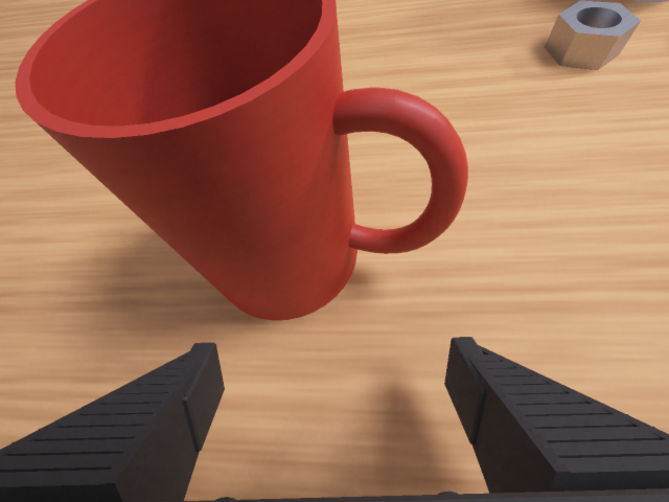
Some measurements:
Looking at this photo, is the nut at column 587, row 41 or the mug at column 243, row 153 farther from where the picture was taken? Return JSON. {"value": "nut"}
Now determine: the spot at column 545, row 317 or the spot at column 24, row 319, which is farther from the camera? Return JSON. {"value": "spot at column 24, row 319"}
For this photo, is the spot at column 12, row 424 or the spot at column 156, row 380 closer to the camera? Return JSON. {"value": "spot at column 156, row 380"}
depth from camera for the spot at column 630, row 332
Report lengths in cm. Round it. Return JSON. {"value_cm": 13}
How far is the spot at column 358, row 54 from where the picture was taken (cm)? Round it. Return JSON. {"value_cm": 24}
